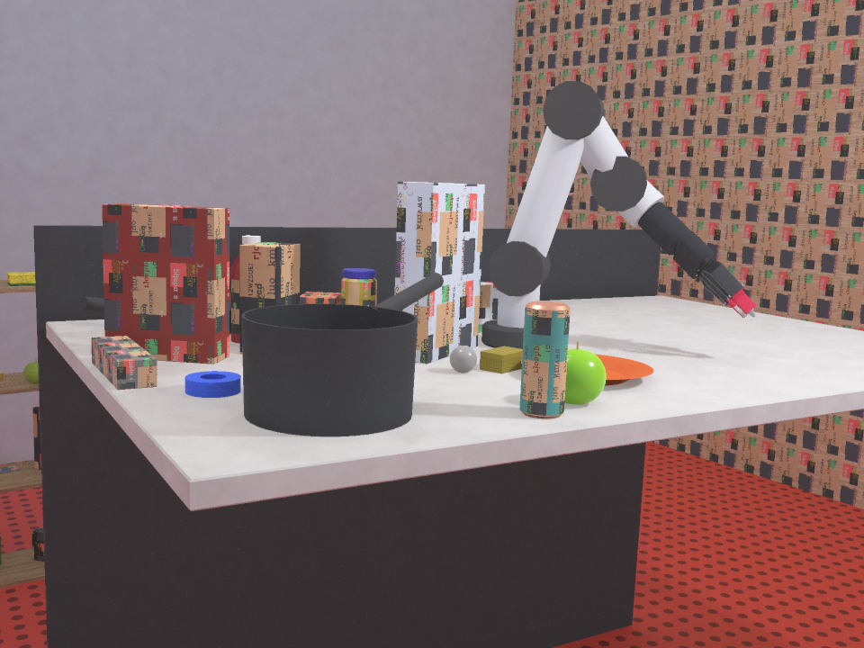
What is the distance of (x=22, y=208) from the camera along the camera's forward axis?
3.587m

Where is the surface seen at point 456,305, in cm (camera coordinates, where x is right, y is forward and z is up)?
(3.9, 142.6, 2.9)

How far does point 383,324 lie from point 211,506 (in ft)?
1.197

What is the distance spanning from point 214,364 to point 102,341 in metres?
0.156

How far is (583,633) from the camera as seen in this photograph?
2430 millimetres

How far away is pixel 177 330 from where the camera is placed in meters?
1.296

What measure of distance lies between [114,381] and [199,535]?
792 mm

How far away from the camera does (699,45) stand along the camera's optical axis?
399.3 centimetres

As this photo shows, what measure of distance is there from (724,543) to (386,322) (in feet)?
7.930

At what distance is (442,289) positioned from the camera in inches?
54.07

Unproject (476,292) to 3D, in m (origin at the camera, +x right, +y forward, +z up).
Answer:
(0.074, 1.489, 0.051)

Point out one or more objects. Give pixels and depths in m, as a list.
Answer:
- box (447, 250): 1.376 m
- ball (463, 359): 1.279 m

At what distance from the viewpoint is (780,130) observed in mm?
3706

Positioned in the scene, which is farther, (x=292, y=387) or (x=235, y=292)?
(x=235, y=292)

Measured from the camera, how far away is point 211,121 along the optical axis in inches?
157.31

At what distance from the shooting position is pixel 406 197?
1.334m

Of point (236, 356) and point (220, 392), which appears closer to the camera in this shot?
point (220, 392)

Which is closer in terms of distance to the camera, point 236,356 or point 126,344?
point 126,344
